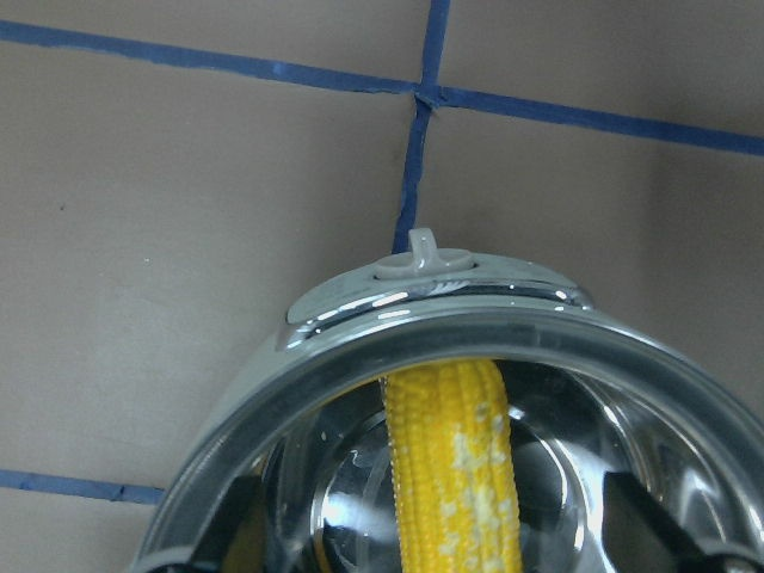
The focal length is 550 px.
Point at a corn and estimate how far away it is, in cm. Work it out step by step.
Location: (457, 513)
Edge pixels: (393, 475), (511, 463)
Apparent size = √((511 - 393)² + (475 - 463)²) = 119 px
Real size ≈ 4.8 cm
Distance from the camera = focal length · real size / apparent size = 550 · 4.8 / 119 = 22.2 cm
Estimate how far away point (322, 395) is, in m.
0.175
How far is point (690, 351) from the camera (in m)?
0.310
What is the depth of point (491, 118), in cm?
29.5
